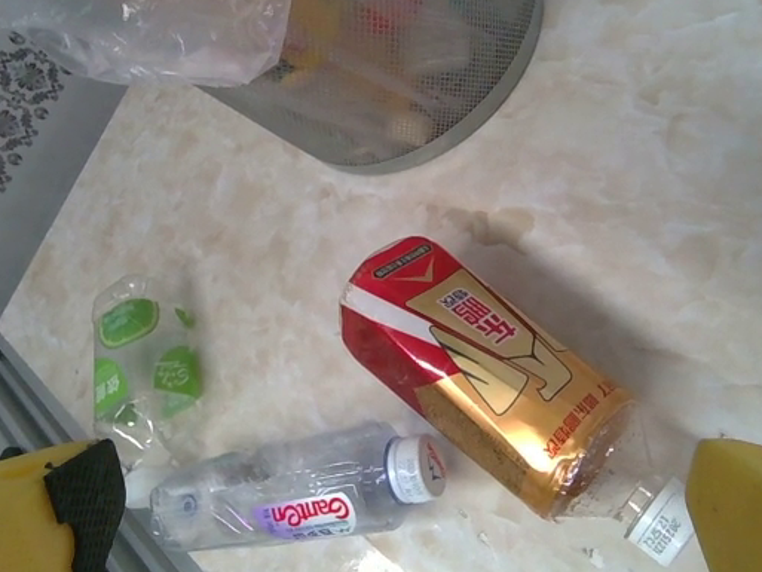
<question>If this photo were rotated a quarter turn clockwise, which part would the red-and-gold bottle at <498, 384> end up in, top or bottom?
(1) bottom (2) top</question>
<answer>1</answer>
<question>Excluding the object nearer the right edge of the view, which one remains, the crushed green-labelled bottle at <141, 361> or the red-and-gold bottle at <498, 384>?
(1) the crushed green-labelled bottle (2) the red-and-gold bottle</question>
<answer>1</answer>
